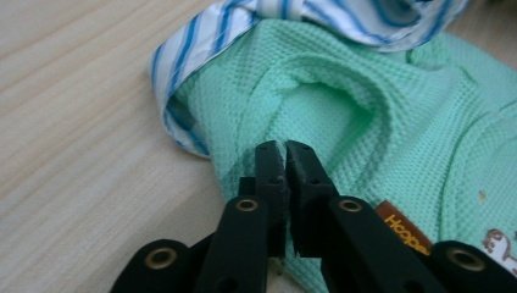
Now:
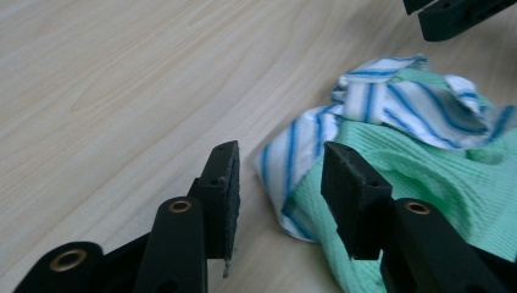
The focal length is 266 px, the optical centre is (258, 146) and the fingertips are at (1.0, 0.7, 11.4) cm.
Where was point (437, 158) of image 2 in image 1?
[360, 55]
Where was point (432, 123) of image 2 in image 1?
[361, 18]
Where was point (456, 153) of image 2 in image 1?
[384, 50]
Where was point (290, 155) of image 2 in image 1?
[184, 51]
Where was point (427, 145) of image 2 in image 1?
[350, 42]
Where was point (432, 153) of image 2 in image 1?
[355, 50]
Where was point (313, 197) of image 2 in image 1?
[203, 99]
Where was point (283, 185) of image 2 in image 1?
[169, 82]
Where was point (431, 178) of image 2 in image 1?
[354, 82]
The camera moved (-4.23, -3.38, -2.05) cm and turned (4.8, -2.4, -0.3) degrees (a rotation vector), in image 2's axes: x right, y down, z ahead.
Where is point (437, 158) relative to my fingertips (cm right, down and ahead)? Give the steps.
In image 1: (360, 55)
Lens distortion: small
Corrected for the turn = (360, 55) rotated by (-4.8, 2.4, 0.3) degrees = (371, 79)
Parallax in y = 79 − 158 = -79 px
Pixels from centre = 79 − 146 = -67 px
Depth = (focal length × move down − pixels from centre × move ahead) / parallax = (266 × (-3.38) − (-67) × (-2.05)) / (-79) = (-899.08 − 137.35) / (-79) = -1036.43 / (-79) = 13.1 cm
Right of the camera = (x − centre x) × depth / focal length = (437 − 258) × 13.1 / 266 = 8.8 cm
Down from the camera = (y − centre y) × depth / focal length = (158 − 146) × 13.1 / 266 = 0.6 cm
Offset = (right, down, depth) − fingertips = (8.8, 0.6, 13.1) − (1.0, 0.7, 11.4) = (7.8, -0.1, 1.7) cm
Is that point where the fingertips would close? no
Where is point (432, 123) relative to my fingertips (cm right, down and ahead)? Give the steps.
In image 1: (361, 18)
Lens distortion: small
Corrected for the turn = (361, 18) rotated by (-4.8, 2.4, 0.3) degrees = (371, 43)
Parallax in y = 43 − 123 = -80 px
Pixels from centre = 43 − 146 = -103 px
Depth = (focal length × move down − pixels from centre × move ahead) / parallax = (266 × (-3.38) − (-103) × (-2.05)) / (-80) = (-899.08 − 211.15) / (-80) = -1110.23 / (-80) = 13.9 cm
Right of the camera = (x − centre x) × depth / focal length = (432 − 258) × 13.9 / 266 = 9.1 cm
Down from the camera = (y − centre y) × depth / focal length = (123 − 146) × 13.9 / 266 = -1.2 cm
Offset = (right, down, depth) − fingertips = (9.1, -1.2, 13.9) − (1.0, 0.7, 11.4) = (8.1, -1.9, 2.5) cm
Is that point where the fingertips would close? no
